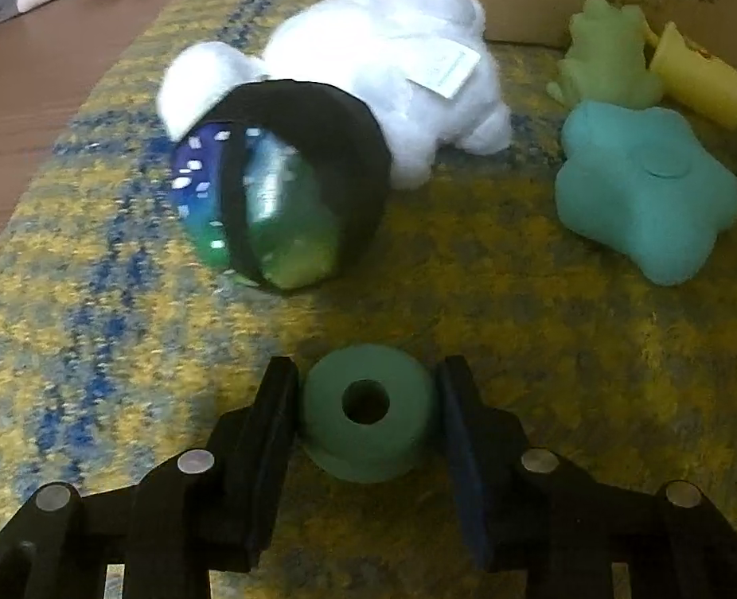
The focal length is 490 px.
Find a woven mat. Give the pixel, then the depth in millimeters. (54, 344), 146 mm
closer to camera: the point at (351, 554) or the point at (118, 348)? the point at (351, 554)
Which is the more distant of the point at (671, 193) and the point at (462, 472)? the point at (671, 193)
